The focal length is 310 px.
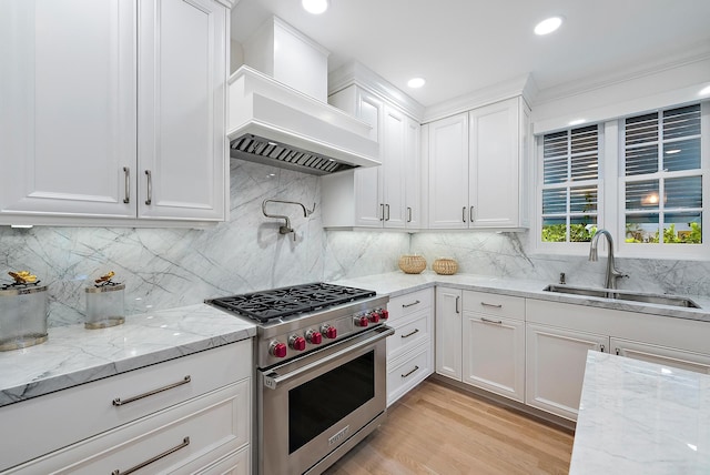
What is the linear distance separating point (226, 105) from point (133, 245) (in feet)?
2.83

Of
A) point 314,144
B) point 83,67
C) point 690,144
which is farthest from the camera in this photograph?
point 690,144

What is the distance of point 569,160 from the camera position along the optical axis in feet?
8.97

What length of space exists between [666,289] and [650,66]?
1.64 metres

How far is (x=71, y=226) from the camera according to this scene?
1.28 meters

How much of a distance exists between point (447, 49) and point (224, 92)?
5.07ft

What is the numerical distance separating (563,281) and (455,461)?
1.70m

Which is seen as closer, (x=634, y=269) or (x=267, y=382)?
(x=267, y=382)

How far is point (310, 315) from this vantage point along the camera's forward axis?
1.56 metres

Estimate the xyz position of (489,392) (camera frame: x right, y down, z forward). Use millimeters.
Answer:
(1075, 1234, 2461)

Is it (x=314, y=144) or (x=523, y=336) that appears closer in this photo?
(x=314, y=144)

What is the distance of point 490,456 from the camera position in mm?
1861

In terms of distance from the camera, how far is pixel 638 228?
95.8 inches

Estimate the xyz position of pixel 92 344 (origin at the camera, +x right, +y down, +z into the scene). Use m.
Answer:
(-0.97, 0.40, 1.15)

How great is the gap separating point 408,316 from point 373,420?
2.49ft

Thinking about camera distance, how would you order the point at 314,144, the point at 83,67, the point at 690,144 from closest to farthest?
the point at 83,67 → the point at 314,144 → the point at 690,144

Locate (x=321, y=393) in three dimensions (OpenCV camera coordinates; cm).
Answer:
(-18, 82, 162)

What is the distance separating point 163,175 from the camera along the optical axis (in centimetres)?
138

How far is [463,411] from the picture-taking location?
91.9 inches

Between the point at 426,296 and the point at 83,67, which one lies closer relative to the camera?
the point at 83,67

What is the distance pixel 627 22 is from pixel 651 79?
713mm

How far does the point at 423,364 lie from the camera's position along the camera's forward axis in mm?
2590

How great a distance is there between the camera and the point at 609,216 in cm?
253
